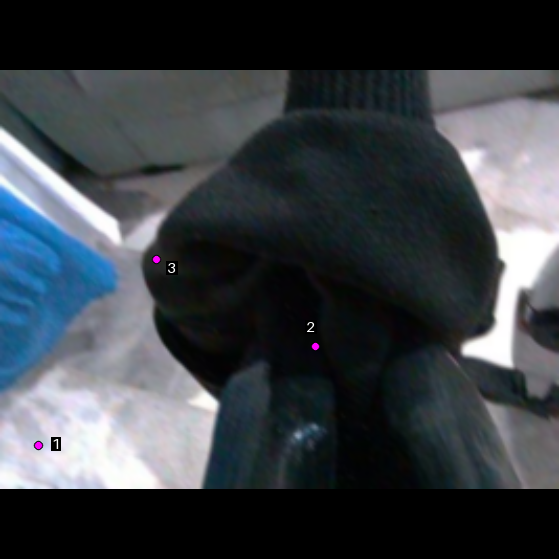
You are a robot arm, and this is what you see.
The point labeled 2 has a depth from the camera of 68 millimetres.
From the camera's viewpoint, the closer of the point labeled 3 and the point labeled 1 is the point labeled 3.
